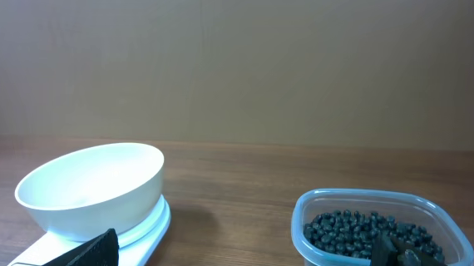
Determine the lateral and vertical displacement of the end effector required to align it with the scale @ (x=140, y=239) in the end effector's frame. 5.4 inches to the left and 6.7 inches down
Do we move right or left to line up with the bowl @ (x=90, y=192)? left
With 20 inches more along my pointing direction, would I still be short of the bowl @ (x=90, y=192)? no
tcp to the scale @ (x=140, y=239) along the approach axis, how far 7.2 inches
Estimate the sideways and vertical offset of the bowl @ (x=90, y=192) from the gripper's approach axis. 9.2 inches to the left and 5.9 inches down
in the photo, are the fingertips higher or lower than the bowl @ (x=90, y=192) lower
